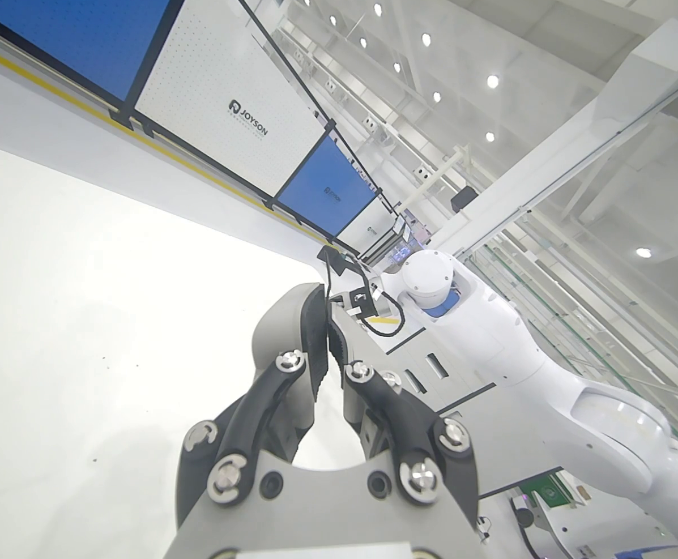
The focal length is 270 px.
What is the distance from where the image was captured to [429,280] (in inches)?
15.31

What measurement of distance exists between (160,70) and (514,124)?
183.44 inches

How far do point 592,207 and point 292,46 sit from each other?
6.004 m

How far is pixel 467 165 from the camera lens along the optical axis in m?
4.356

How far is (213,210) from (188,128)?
2.124 ft

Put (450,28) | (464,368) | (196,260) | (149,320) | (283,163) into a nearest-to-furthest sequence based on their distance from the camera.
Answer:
(149,320) < (196,260) < (464,368) < (283,163) < (450,28)

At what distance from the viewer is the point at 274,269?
24.63 inches

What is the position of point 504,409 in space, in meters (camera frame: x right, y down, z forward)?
(0.617, 0.486, 0.935)

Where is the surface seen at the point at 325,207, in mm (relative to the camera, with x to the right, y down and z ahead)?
(-147, -783, 2889)

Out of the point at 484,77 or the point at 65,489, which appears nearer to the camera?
the point at 65,489

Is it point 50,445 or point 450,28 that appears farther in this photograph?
point 450,28

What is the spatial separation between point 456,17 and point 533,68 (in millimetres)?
1356

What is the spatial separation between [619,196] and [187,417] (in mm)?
5296

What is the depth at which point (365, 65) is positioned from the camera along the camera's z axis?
571.1cm

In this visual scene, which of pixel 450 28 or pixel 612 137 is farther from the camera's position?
pixel 450 28

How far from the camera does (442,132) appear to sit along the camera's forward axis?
517.4cm

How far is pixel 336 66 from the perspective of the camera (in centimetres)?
588.8

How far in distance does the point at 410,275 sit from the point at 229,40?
6.865 ft

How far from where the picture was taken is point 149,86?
1658 millimetres

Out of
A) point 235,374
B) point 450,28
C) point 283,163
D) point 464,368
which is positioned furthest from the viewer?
point 450,28

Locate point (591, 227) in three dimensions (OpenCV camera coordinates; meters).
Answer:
(3.881, -0.788, 4.151)

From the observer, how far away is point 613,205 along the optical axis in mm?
3720

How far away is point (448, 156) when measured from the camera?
16.697 feet
